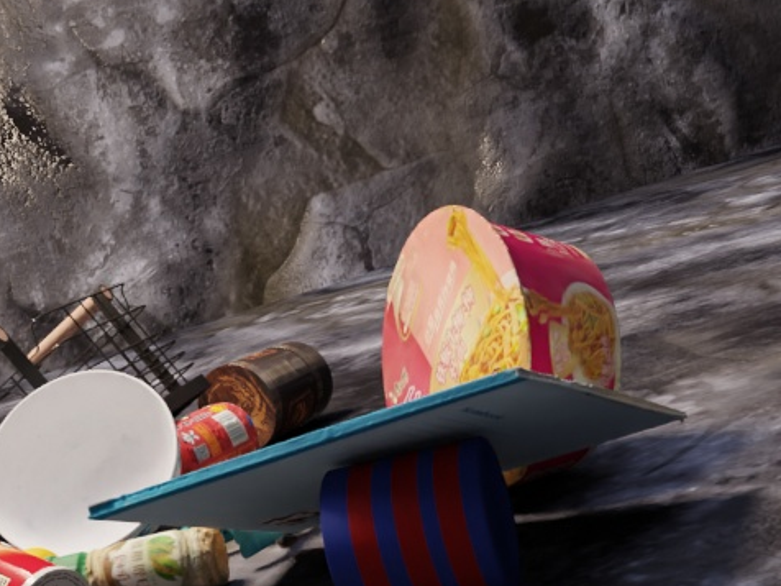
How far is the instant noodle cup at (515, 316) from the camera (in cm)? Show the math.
Edge pixels: (383, 311), (616, 311)
Real span ≈ 13.8 cm
Span in pixels = 616 − 383 = 233 px
Focal length ≈ 1510 px
Distance = focal length × real span / span in pixels = 1510 × 13.8 / 233 = 89.4 cm
